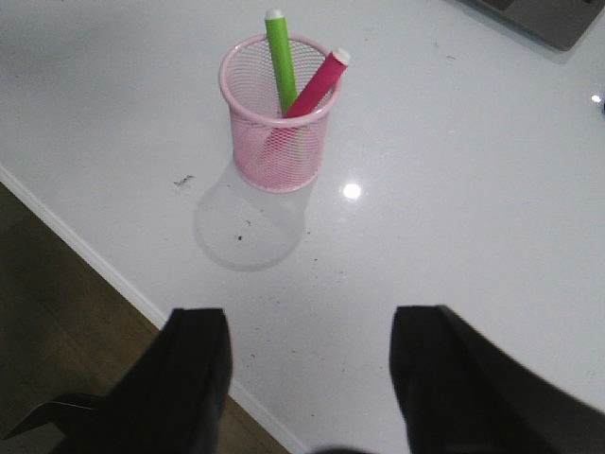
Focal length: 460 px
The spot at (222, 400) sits 11 centimeters from the camera.
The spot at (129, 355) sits 109 centimeters from the camera.
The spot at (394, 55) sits 50 centimeters from the camera.
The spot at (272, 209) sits 40 centimeters from the camera.
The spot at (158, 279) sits 36 centimeters from the camera.
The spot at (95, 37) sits 48 centimeters from the camera.
